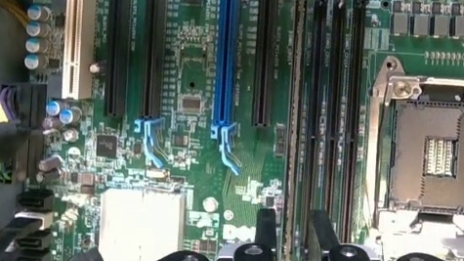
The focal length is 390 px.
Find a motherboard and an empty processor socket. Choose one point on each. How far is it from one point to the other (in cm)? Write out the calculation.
Motherboard: at (185, 91), depth ≈ 21.5 cm
Empty processor socket: at (439, 154), depth ≈ 20.3 cm
Offset in the image plane ≈ 14.1 cm
Depth offset = 21.5 - 20.3 = 1.2 cm
Distance = √(offset in the image plane² + depth offset²) = √(14.1² + 1.2²) = 14.2 cm
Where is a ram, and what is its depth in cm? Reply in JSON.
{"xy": [294, 110], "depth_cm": 20.8}
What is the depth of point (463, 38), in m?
0.203
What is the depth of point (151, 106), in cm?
20.7
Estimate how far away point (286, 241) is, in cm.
20.7
